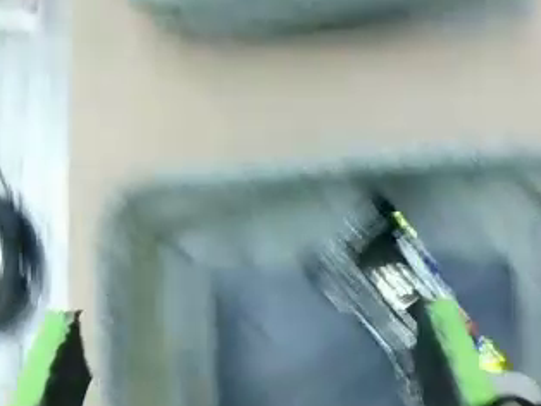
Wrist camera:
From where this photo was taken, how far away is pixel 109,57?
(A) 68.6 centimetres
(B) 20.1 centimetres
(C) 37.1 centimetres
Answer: C
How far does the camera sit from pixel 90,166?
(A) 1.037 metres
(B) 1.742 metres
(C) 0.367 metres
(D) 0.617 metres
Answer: C
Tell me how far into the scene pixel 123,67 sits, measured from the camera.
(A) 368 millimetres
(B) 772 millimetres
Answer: A
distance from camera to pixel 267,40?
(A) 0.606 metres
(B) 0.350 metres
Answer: B
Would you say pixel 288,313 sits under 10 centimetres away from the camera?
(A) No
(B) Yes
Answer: A
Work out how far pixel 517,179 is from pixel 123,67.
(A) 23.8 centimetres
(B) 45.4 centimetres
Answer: A
